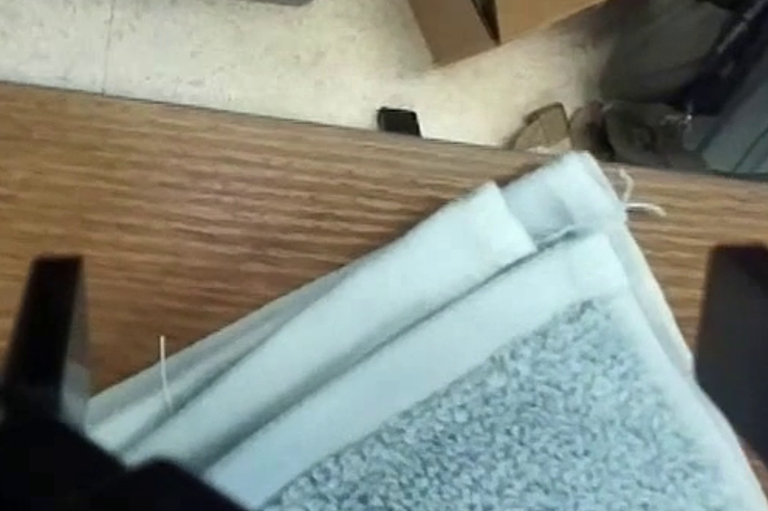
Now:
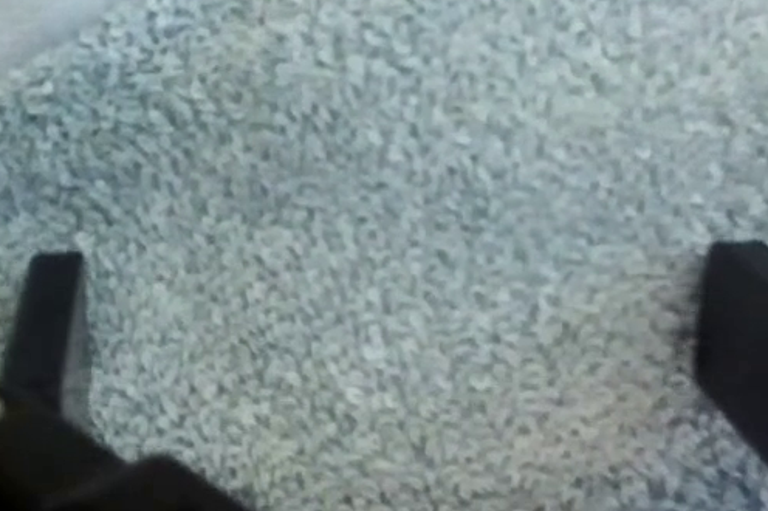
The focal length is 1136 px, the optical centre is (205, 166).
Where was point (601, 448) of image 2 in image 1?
out of view
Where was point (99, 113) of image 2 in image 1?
out of view
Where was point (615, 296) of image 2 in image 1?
out of view
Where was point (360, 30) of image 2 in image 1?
out of view
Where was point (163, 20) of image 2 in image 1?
out of view
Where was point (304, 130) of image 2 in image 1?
out of view
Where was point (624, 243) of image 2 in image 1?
out of view
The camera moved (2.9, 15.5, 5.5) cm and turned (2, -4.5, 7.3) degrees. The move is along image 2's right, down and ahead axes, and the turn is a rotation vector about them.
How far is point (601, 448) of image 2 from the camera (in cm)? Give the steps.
In image 1: out of view, so can't triangulate
Depth ~ 16.6 cm
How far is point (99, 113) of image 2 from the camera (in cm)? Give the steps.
In image 1: out of view, so can't triangulate
Depth ~ 16.9 cm
